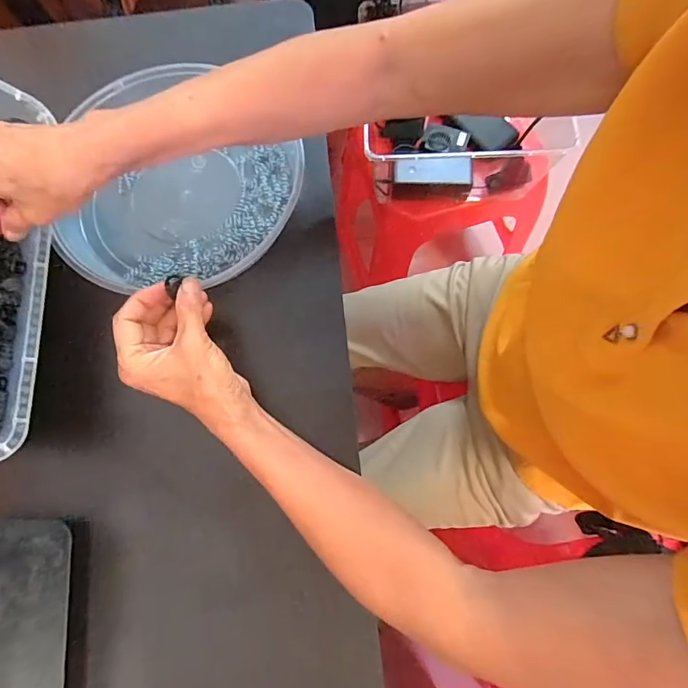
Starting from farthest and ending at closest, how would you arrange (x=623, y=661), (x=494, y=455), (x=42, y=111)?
1. (x=494, y=455)
2. (x=42, y=111)
3. (x=623, y=661)

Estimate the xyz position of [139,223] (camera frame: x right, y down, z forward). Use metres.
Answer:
(-0.194, -0.114, 0.391)

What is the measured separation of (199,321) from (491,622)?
26.7cm

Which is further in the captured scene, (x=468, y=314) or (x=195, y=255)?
(x=468, y=314)

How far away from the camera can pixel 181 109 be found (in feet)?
0.919

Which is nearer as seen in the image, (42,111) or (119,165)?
(119,165)

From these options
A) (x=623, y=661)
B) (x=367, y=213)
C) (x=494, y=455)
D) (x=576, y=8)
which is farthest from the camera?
(x=367, y=213)

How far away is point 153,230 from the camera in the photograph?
0.396 metres

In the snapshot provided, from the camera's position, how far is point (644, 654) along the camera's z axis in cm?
19.0

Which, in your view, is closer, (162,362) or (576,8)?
(576,8)

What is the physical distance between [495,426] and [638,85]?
321mm

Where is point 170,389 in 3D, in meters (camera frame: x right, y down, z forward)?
(-0.125, 0.033, 0.297)

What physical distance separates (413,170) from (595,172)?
18.18 inches

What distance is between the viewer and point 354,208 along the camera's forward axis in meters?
1.148

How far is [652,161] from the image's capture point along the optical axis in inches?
8.42

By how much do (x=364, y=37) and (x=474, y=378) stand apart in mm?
399

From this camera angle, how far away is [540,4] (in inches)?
8.82

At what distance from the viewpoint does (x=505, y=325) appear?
1.475ft

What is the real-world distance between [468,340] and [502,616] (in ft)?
1.185

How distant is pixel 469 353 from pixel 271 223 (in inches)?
12.21

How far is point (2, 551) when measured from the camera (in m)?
0.292

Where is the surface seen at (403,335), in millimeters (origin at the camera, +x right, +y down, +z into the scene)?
(82, -12, 572)

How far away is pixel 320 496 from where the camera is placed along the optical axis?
0.280 m
